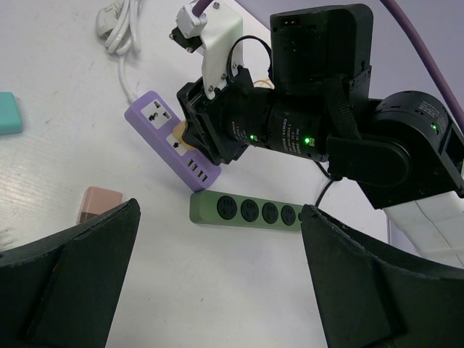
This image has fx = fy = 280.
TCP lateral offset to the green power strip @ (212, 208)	0.9 inches to the left
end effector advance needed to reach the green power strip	5.8 inches
